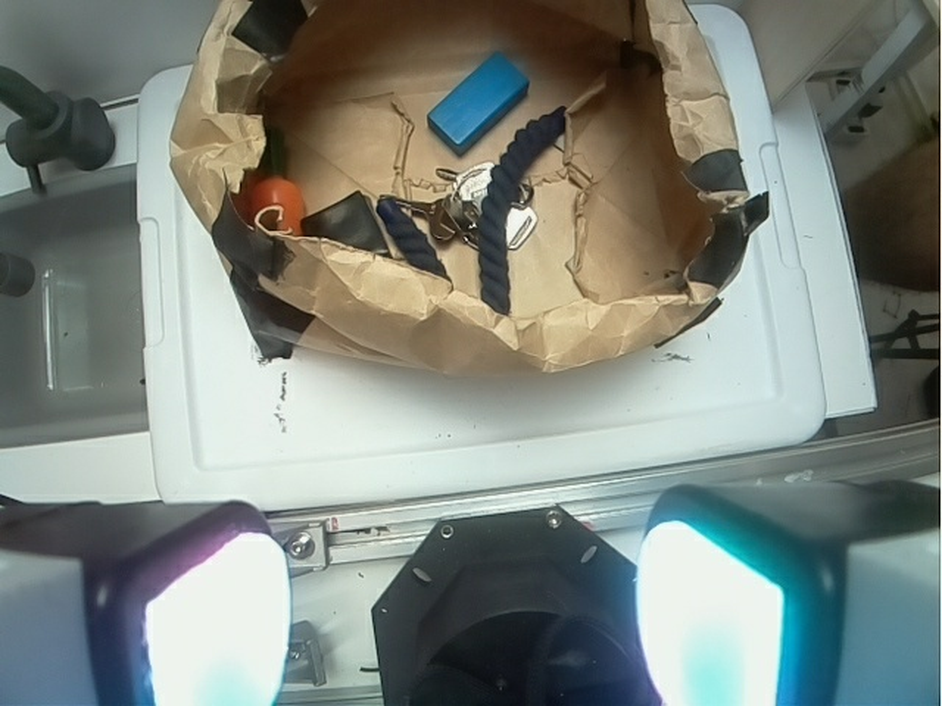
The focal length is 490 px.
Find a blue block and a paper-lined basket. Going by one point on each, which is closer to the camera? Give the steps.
Blue block: at (477, 102), depth ≈ 29.5 cm
Paper-lined basket: at (589, 331), depth ≈ 19.6 cm
Comparison: 19.6 < 29.5
Answer: paper-lined basket
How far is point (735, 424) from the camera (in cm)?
28.7
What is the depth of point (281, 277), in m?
0.202
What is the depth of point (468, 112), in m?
0.294
